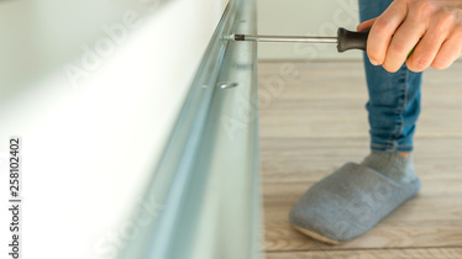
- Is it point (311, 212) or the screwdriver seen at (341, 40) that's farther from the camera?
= point (311, 212)
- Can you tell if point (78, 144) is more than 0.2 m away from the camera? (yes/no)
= Yes.
